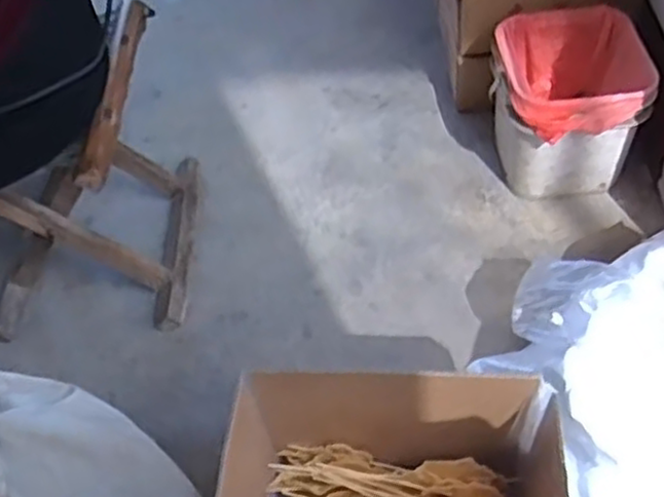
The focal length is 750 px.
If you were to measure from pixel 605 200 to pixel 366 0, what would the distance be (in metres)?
0.701

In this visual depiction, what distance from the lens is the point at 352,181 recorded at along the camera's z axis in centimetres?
123.4

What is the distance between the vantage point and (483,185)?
3.949 feet

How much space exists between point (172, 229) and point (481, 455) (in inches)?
23.23

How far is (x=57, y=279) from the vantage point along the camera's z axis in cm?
113.8

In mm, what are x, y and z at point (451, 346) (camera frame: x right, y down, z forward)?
(165, 136, 1007)

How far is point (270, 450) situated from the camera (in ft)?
2.719

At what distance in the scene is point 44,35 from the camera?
77.7cm

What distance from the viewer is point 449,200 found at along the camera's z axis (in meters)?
1.191

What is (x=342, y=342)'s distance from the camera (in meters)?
1.025

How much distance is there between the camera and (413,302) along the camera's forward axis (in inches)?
41.53

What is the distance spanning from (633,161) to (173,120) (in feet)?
2.573

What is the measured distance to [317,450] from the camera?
2.721ft

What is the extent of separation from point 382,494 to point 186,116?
0.828 metres

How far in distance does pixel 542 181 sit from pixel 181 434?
2.061 feet

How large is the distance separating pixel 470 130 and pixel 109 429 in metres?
0.741

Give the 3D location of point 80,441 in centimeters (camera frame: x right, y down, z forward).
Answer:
(-29.9, 23.5, 91.9)

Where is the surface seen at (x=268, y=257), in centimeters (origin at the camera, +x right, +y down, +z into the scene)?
(-8.9, 1.7, 112.2)
